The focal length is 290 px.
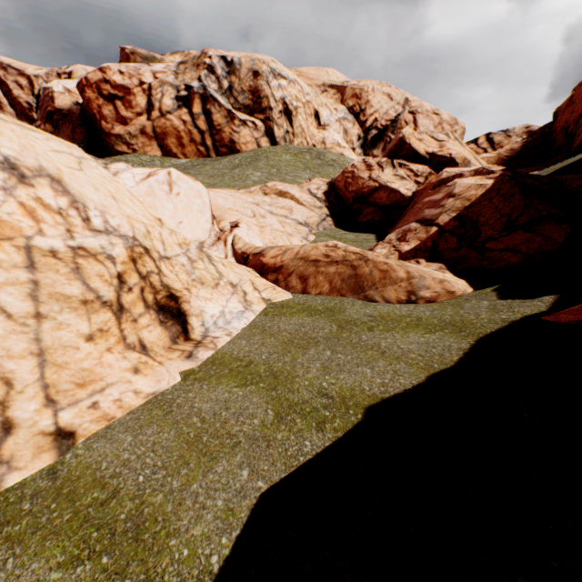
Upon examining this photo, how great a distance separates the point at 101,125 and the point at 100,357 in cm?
4735

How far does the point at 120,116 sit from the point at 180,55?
92.7 feet

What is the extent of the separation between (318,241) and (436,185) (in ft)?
23.0

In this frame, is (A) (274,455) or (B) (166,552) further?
(A) (274,455)

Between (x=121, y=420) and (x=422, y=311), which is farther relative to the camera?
(x=422, y=311)

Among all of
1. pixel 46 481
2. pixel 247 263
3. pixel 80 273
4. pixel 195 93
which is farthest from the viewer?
pixel 195 93

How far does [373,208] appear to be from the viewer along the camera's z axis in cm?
1809

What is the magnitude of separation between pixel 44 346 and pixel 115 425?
1.72 meters

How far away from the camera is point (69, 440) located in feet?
15.2

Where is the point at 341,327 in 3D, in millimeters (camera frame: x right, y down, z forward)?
(1256, 917, 7242)

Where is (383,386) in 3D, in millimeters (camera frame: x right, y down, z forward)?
(1648, 1713, 5195)

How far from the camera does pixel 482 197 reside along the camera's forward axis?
11.5 m

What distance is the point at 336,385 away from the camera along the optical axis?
545cm

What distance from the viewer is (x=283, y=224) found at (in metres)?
17.1

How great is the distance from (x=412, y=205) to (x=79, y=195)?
49.8 feet

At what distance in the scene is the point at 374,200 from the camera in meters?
18.0

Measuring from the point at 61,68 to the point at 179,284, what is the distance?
224ft

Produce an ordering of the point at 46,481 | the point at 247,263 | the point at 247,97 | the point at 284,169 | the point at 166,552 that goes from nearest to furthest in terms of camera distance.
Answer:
the point at 166,552 → the point at 46,481 → the point at 247,263 → the point at 284,169 → the point at 247,97

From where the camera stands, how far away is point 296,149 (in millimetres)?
40188

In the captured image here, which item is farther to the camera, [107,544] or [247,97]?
[247,97]

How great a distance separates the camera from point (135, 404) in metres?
5.36

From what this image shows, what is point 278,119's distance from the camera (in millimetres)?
42500

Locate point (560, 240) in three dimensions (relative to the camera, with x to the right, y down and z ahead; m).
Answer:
(8.38, -1.57, 9.05)
